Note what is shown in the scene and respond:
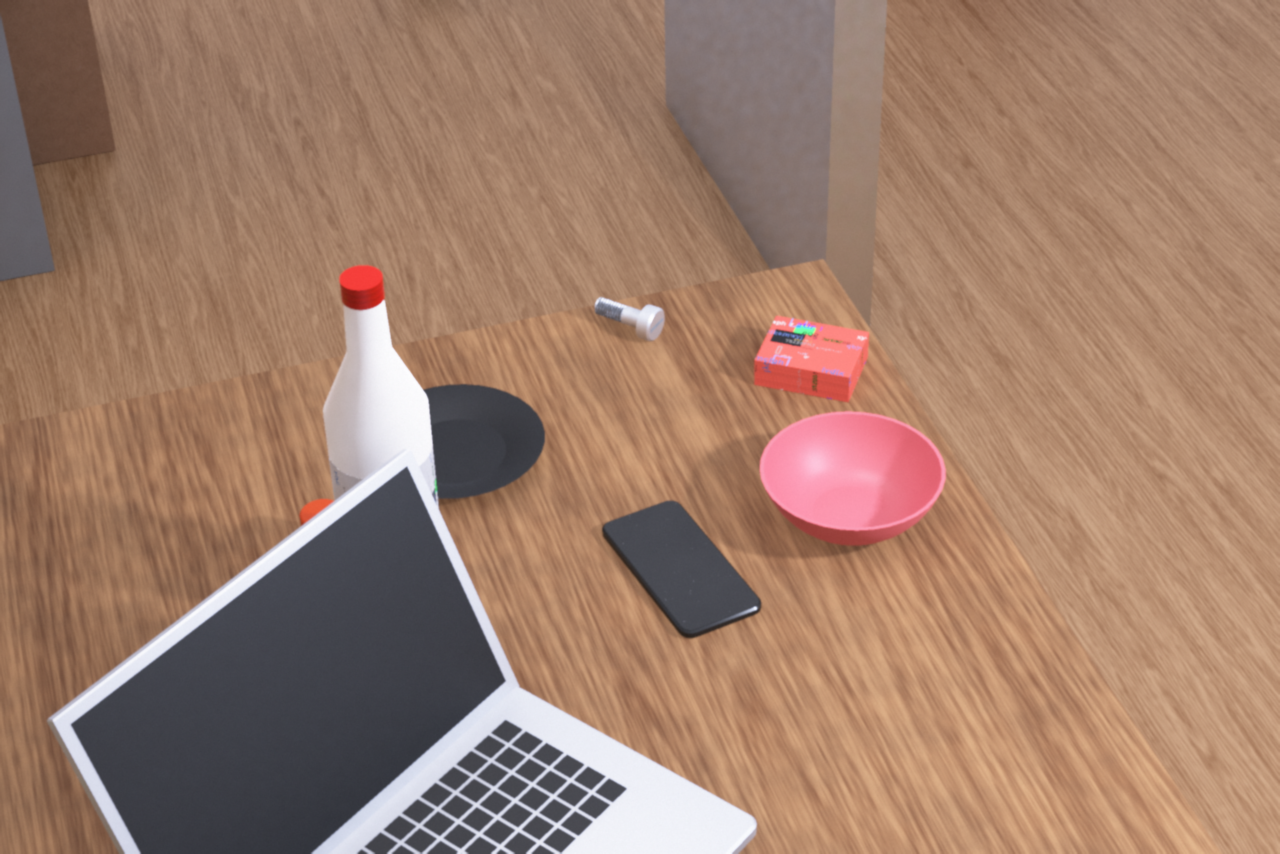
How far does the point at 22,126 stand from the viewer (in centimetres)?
329.6

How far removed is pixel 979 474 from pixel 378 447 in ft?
4.961

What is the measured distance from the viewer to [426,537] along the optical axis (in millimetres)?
1666

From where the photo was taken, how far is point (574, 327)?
2091 millimetres

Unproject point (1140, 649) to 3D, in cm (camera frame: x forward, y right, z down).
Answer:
(279.9, 59.4, 26.4)

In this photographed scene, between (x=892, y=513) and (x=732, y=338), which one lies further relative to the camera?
(x=732, y=338)

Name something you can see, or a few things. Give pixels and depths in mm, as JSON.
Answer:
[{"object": "plate", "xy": [480, 438], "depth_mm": 1965}, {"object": "phone", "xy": [681, 569], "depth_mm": 1828}]

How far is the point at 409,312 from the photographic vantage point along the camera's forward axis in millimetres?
3359

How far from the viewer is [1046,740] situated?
5.549ft

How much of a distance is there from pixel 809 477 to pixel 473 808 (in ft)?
1.423

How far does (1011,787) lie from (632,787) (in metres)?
0.266

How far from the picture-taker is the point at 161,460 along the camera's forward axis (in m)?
1.957

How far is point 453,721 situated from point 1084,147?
2.241 m

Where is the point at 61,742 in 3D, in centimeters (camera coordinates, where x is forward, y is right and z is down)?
(146.5, -35.9, 19.6)

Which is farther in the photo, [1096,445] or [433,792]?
[1096,445]

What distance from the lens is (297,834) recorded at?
158.6cm

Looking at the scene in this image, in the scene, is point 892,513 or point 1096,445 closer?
point 892,513

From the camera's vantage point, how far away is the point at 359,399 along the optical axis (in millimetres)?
1669
